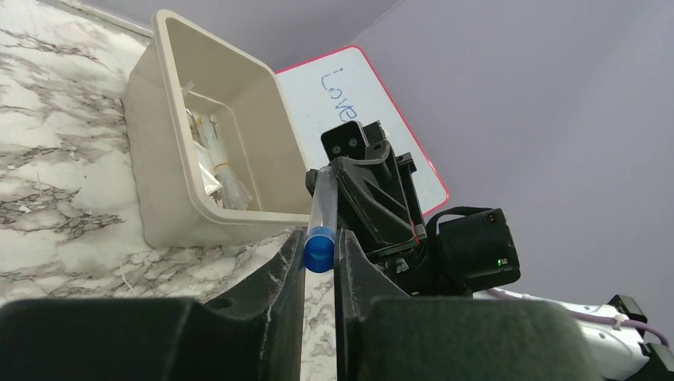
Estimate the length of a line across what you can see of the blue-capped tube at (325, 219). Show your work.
True span ≈ 1.1 cm
Opposite edges: (310, 218), (336, 220)
Span in pixels = √((336 − 310)² + (220 − 218)²) = 26 px
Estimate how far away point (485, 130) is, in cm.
74.8
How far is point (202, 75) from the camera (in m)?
0.530
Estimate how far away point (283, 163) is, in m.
0.541
